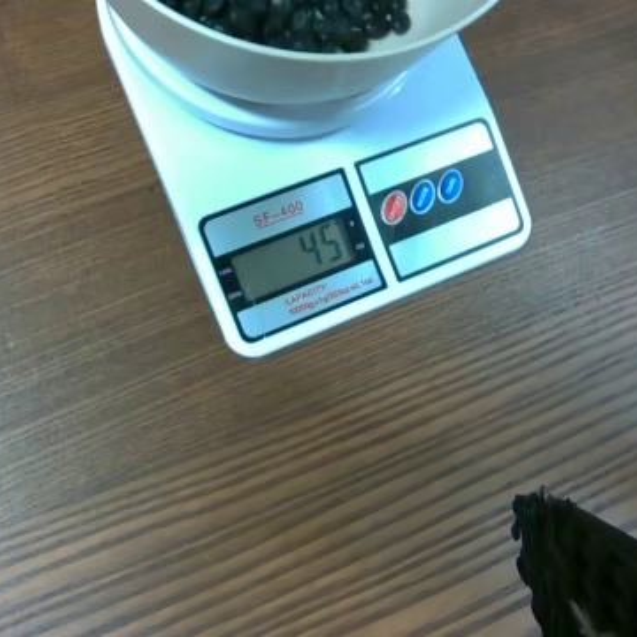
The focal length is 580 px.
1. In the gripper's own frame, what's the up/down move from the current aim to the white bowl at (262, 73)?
6.3 centimetres up
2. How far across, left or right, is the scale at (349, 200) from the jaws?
3.6 centimetres right
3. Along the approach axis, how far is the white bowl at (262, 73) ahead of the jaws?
~12.1 centimetres
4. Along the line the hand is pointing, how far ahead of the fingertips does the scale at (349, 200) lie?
~17.4 centimetres
